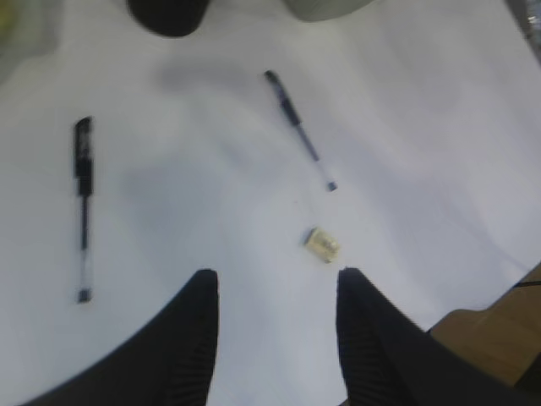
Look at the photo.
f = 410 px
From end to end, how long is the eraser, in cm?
About 3.7 cm

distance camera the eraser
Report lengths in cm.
About 42.4 cm

